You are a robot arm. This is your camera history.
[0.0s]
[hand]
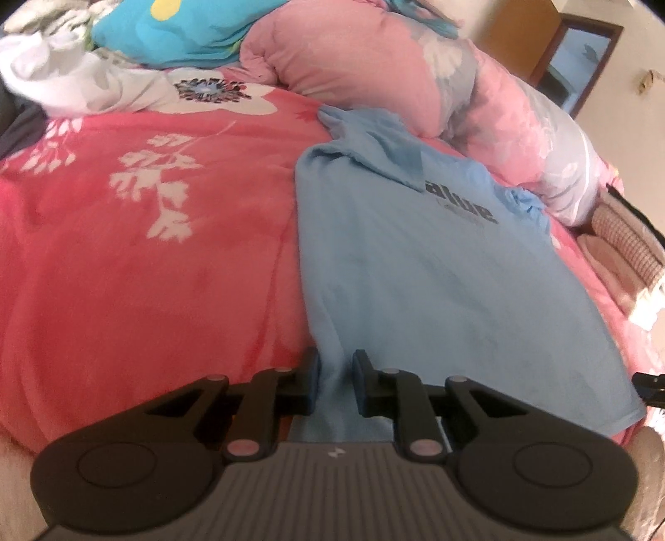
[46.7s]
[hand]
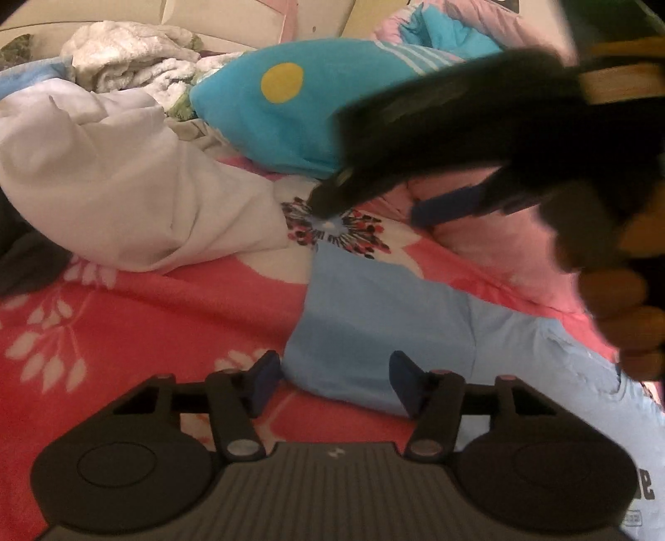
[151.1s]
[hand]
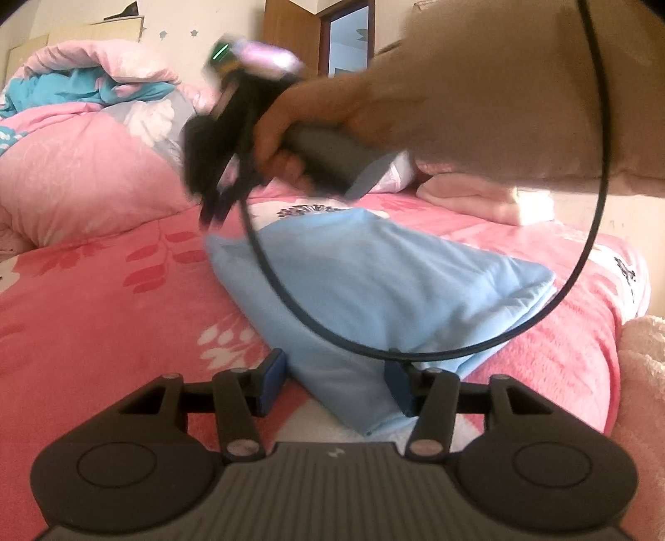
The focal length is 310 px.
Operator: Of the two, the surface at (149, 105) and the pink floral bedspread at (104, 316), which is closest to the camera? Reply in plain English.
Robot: The nearer one is the pink floral bedspread at (104, 316).
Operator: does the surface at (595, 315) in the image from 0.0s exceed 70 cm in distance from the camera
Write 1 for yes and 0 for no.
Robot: 0
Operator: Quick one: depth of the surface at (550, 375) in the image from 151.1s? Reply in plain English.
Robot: That's 14.8 cm.
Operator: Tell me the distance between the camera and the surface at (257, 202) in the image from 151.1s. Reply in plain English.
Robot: It's roughly 57.7 cm from the lens.
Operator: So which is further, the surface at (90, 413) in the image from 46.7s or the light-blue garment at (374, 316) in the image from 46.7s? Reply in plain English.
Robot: My answer is the light-blue garment at (374, 316) in the image from 46.7s.
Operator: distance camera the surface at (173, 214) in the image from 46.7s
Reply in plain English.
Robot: 20.6 cm from the camera.
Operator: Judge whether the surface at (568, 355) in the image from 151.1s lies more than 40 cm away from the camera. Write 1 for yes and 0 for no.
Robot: 0
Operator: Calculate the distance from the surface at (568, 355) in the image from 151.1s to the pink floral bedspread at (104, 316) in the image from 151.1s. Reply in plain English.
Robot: They're about 34.4 cm apart.
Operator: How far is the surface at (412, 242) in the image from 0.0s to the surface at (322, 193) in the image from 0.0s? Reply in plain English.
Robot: About 8.7 cm, straight-line.
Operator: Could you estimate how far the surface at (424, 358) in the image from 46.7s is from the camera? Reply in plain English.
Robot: Roughly 20.8 cm from the viewpoint.
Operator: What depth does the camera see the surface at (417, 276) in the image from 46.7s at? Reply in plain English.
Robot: Somewhere near 32.6 cm.
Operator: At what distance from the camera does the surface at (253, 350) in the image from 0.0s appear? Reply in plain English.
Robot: Looks like 14.0 cm.
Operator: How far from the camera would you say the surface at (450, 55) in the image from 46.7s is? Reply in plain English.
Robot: I'd say 31.9 cm.
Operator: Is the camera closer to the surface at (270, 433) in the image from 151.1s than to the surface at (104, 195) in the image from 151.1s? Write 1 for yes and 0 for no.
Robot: 1
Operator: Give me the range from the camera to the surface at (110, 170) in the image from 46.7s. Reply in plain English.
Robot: Its depth is about 16.3 cm.
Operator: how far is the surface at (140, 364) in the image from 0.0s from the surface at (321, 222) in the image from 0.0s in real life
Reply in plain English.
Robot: That's roughly 15.7 cm.
